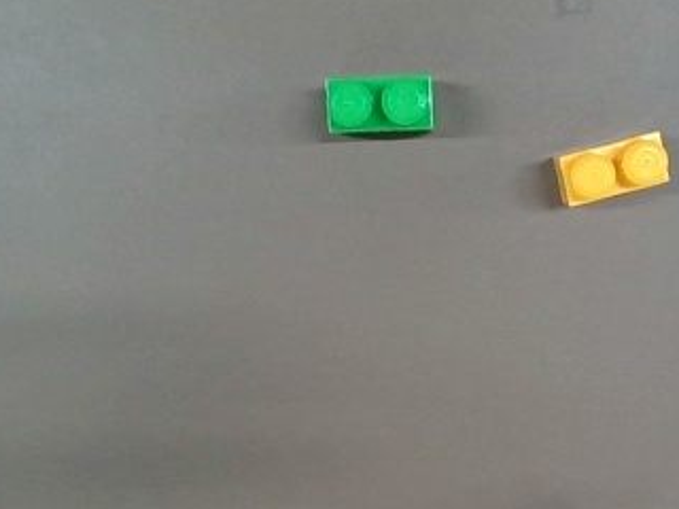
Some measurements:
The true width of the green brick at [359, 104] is 3.1 centimeters.
